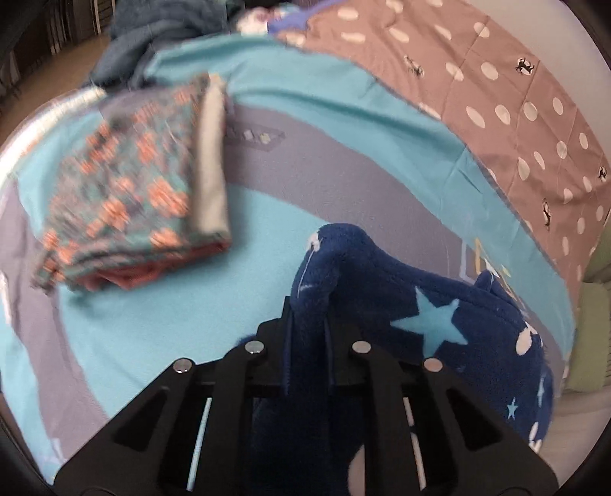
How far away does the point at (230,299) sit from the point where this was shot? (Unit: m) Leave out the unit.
0.157

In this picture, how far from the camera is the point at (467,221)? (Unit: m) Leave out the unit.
0.375

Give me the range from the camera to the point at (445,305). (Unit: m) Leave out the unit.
0.134

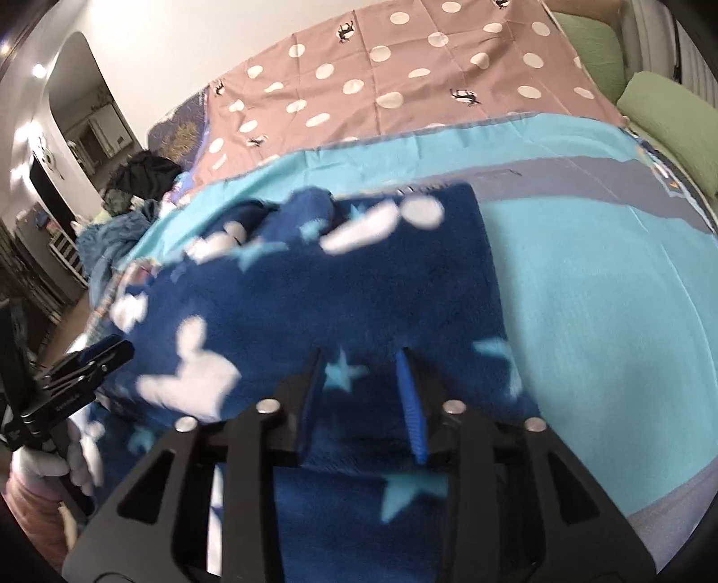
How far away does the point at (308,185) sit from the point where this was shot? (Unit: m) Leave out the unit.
0.558

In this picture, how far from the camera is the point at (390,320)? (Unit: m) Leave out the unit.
0.134

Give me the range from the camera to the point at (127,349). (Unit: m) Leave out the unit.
0.174

